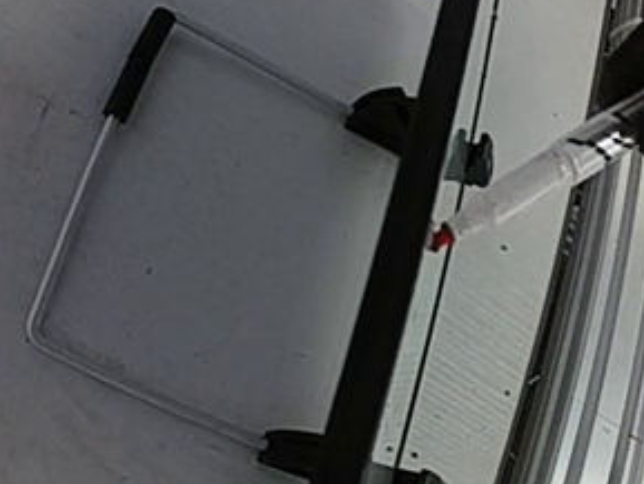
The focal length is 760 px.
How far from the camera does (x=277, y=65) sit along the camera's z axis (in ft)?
1.111

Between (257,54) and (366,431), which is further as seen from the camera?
(257,54)

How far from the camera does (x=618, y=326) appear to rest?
0.385 metres

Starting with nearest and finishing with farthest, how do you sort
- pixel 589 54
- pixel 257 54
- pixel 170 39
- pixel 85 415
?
pixel 85 415
pixel 170 39
pixel 257 54
pixel 589 54

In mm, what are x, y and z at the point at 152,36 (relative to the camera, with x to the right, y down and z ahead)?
(-71, -85, 305)

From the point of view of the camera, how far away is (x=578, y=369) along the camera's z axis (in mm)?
363

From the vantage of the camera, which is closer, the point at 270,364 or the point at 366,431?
the point at 366,431

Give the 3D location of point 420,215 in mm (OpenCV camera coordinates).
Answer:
(12, -3, 92)

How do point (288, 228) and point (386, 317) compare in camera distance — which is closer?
point (386, 317)

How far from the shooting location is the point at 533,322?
371 mm

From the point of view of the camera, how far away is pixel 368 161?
34.7cm

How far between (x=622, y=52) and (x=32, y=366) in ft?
0.693

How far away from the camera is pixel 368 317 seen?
3.43 inches

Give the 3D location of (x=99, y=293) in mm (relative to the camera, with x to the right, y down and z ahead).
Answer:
(-82, 19, 270)

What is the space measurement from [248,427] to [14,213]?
11.8cm

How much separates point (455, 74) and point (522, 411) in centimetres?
28.7

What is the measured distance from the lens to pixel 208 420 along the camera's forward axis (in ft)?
0.905

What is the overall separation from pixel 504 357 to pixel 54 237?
213mm

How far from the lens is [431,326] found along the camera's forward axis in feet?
1.110

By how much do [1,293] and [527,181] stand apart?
19.0 centimetres

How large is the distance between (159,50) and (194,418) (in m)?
0.150

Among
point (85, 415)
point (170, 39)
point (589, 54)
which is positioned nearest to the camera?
point (85, 415)

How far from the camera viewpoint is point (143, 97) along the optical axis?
302 millimetres
